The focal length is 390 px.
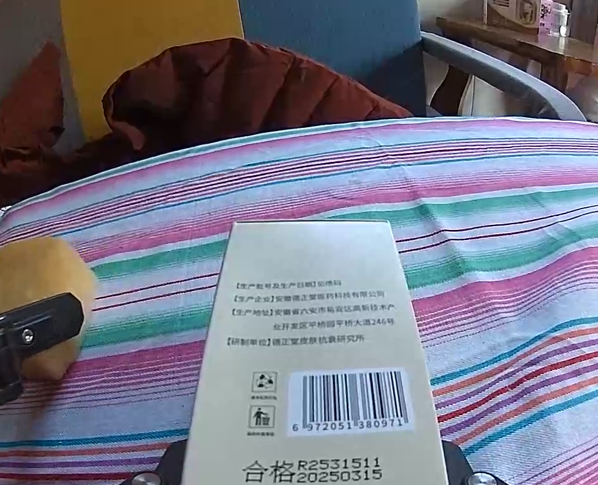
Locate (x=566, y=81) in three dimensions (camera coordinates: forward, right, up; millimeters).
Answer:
(601, 530, 356)

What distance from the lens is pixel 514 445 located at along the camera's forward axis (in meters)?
0.099

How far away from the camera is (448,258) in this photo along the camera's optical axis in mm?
173

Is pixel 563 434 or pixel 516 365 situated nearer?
pixel 563 434

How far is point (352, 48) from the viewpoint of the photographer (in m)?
0.734

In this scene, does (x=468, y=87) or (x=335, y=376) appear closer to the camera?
(x=335, y=376)

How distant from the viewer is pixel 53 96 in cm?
64.7

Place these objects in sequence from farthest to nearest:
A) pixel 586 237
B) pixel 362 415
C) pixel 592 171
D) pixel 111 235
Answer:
pixel 592 171, pixel 111 235, pixel 586 237, pixel 362 415

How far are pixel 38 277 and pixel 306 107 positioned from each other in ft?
1.118

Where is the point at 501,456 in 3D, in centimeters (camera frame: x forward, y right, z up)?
(9.6, 6.5, -6.6)

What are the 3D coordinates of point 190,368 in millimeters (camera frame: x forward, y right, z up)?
(138, -42, -47)

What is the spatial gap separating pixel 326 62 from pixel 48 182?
22.30 inches

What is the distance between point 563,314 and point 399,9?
31.05 inches

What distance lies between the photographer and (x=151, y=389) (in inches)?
5.15

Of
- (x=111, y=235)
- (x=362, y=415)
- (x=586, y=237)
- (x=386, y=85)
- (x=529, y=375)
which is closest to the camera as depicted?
(x=362, y=415)

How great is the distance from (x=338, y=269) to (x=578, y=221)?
0.182 meters

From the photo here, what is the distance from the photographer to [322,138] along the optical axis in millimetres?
285

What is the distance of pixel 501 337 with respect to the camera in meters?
0.134

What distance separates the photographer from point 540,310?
0.463 ft

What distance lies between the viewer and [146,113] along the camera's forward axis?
0.432 m

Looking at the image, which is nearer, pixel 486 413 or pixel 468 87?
pixel 486 413

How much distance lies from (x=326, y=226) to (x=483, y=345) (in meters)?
0.079

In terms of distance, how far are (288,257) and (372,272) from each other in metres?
0.023
